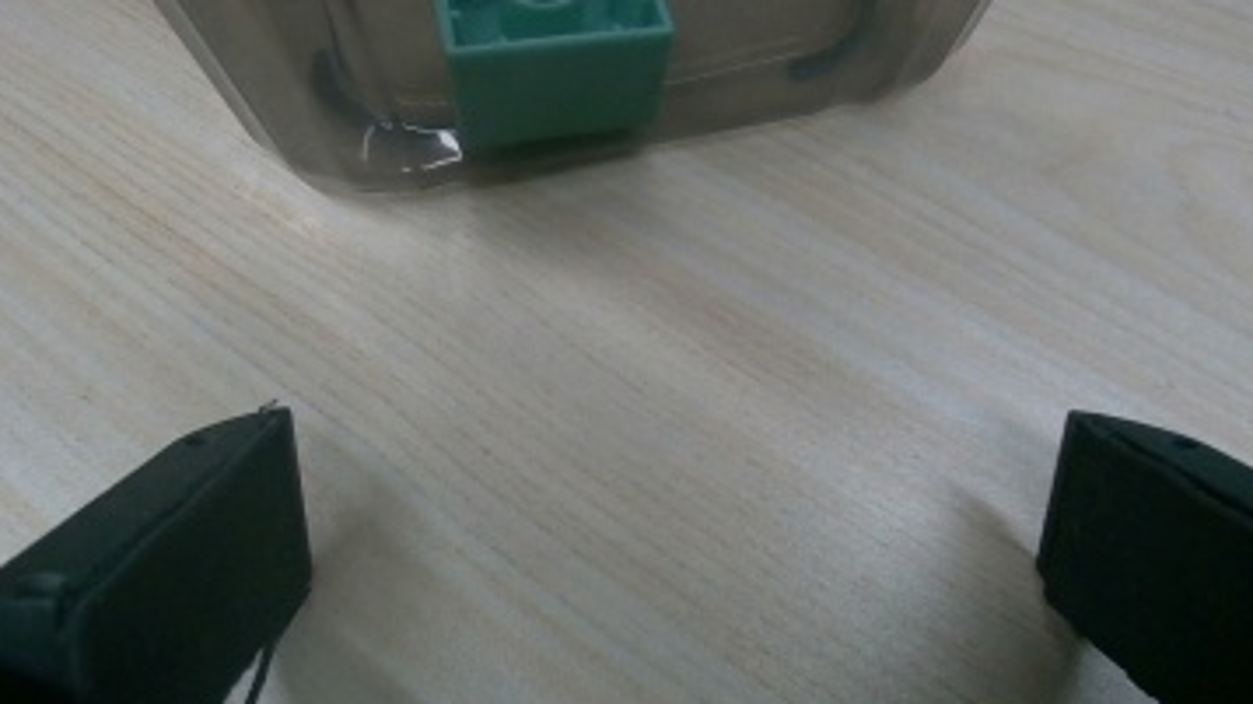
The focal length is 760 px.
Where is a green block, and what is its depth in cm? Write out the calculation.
Pixel: (558, 29)
Edges: (448, 59), (670, 29)
Size in the image = √((670 − 448)² + (59 − 29)²) = 224 px
Physical size ≈ 3.1 cm
Depth = focal length × physical size / size in the image = 760 × 3.1 / 224 = 10.5 cm
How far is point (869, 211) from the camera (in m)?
0.123
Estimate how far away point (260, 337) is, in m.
0.113
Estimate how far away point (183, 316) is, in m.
0.115
